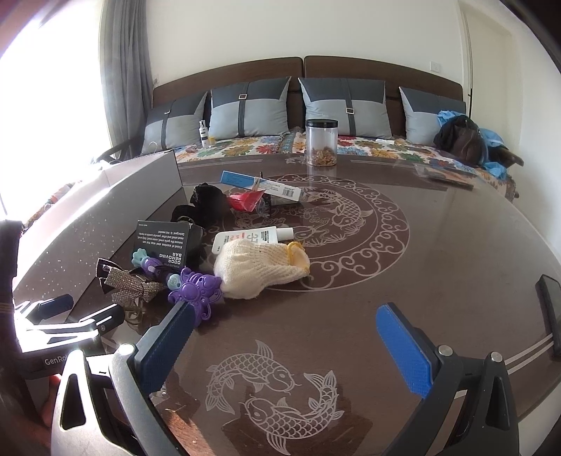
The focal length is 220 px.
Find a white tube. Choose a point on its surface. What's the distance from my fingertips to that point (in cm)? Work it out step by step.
Where the fingertips would meet: pixel (286, 300), depth ≈ 12.9 cm
White tube: pixel (269, 235), depth ≈ 28.1 cm
Ahead = object depth - fingertip depth = 28.1 - 12.9 = 15.2 cm
Right of the fingertips ≈ -2.0 cm
Down from the fingertips ≈ -4.4 cm
Total distance = √(ahead² + right² + down²) = √(15.2² + (-2.0)² + (-4.4)²) = 15.9 cm
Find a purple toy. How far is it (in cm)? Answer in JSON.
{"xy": [199, 290], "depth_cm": 19.8}
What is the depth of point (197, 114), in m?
1.288
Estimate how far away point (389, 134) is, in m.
1.146
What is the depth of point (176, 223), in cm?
23.8
